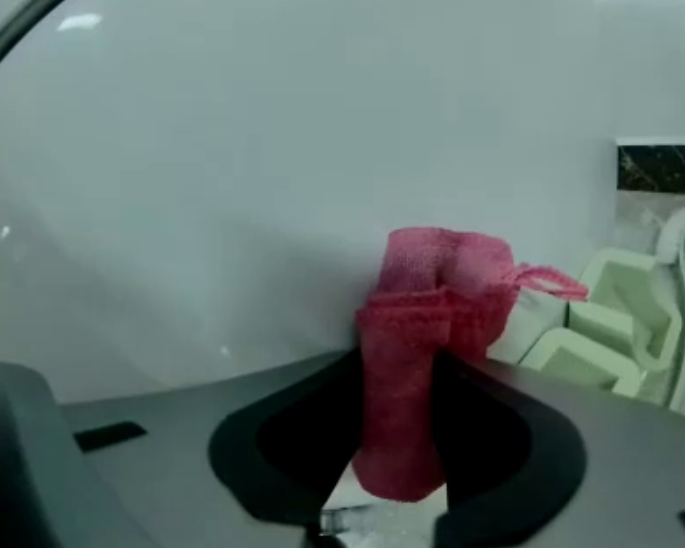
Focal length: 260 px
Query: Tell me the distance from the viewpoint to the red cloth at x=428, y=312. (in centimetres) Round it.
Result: Approx. 9 centimetres
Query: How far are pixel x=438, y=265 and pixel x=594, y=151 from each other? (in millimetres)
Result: Approx. 221 millimetres
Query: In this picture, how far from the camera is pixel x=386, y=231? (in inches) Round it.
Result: Approx. 4 inches
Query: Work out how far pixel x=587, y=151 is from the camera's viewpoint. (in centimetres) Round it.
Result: Approx. 15 centimetres
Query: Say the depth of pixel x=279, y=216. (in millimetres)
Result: Approx. 82 millimetres
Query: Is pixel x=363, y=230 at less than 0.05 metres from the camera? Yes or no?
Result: No
